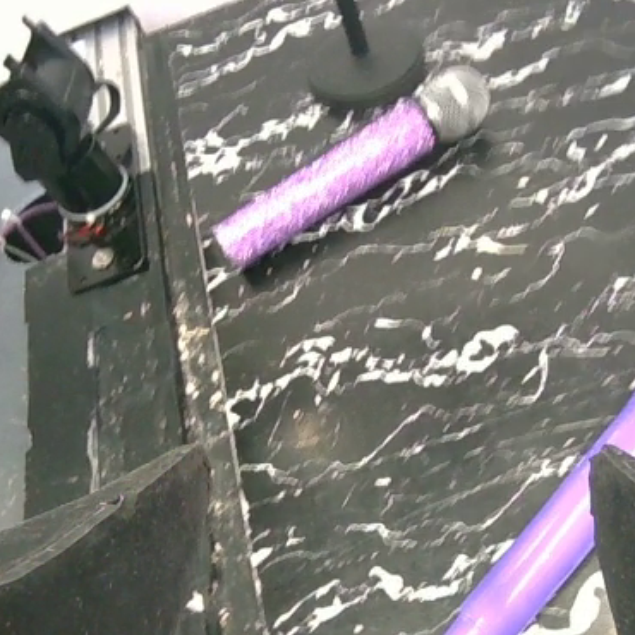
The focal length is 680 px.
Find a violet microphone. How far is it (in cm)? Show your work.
Location: (448, 108)
Edges: (218, 244), (486, 84)
Apparent size = sqrt((486 - 218)**2 + (244 - 84)**2) = 312 px
Real size ~ 23.9 cm
Distance = focal length * real size / apparent size = 680 * 23.9 / 312 = 52.1 cm
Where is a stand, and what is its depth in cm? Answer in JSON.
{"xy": [369, 66], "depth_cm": 59.5}
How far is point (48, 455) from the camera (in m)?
0.48
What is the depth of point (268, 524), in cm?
41.6
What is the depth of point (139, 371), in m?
0.50
